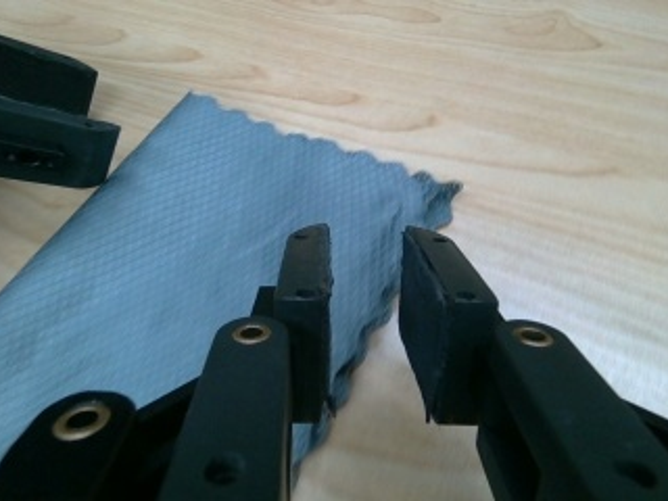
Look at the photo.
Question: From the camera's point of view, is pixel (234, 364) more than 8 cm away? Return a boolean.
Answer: false

